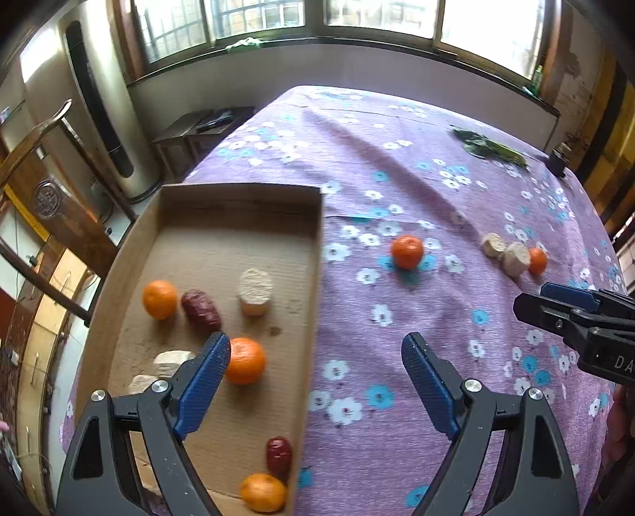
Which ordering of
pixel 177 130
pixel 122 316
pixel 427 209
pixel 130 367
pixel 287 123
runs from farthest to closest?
pixel 177 130, pixel 287 123, pixel 427 209, pixel 122 316, pixel 130 367

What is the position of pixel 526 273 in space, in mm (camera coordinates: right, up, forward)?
(266, -7, 225)

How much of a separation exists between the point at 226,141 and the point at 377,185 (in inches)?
10.61

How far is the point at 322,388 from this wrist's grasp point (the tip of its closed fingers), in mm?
79

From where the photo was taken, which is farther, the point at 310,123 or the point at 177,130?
the point at 177,130

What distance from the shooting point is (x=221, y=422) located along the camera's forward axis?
0.513ft

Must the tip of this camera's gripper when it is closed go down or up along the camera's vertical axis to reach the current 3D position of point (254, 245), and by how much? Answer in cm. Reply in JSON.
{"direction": "up", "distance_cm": 5.8}

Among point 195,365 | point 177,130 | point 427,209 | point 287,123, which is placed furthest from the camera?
point 177,130

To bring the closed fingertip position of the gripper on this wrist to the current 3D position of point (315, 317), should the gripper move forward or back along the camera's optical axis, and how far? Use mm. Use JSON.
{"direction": "forward", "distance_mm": 44}

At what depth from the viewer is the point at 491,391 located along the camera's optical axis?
0.061 meters

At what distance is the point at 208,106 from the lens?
1.201m

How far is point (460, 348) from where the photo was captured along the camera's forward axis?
0.618 ft

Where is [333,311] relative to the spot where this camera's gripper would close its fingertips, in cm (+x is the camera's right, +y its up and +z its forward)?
(1.4, -0.4, 8.3)

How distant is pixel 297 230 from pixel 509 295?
0.832ft

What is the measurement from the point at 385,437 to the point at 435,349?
3.45 inches

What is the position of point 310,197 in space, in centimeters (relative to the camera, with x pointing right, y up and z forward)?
(-0.7, 7.5, 25.2)

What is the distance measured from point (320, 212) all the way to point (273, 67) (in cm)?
132.2

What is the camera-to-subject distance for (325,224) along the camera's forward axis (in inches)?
10.64

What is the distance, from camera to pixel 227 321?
0.666 feet

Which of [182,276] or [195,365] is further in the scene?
[182,276]

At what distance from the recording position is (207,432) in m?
0.150

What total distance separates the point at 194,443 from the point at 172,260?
18.7 cm

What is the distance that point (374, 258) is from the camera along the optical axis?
0.799ft

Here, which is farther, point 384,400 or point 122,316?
point 122,316

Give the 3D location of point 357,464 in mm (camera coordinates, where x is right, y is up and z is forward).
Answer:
(31, -154, 142)

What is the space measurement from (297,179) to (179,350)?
251 mm

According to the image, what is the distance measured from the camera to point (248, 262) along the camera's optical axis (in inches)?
9.29
